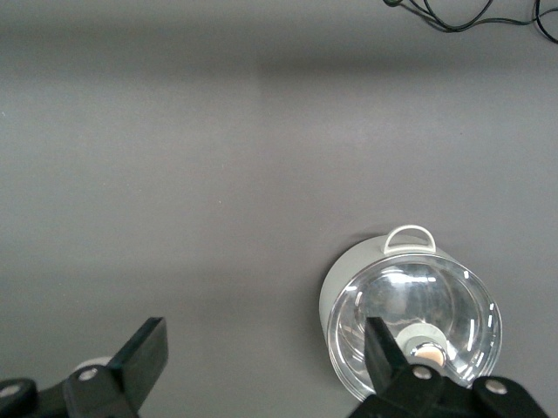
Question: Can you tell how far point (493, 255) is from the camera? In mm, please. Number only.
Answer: 586

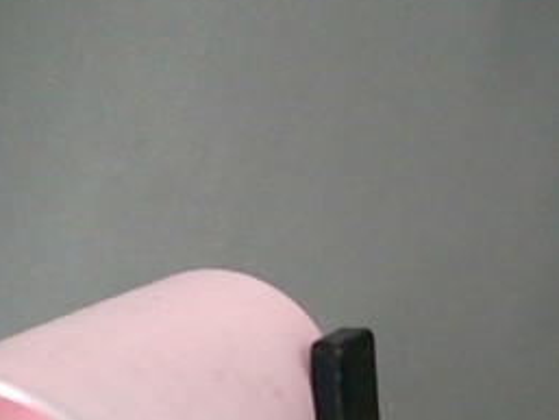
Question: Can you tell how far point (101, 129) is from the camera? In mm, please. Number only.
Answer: 553

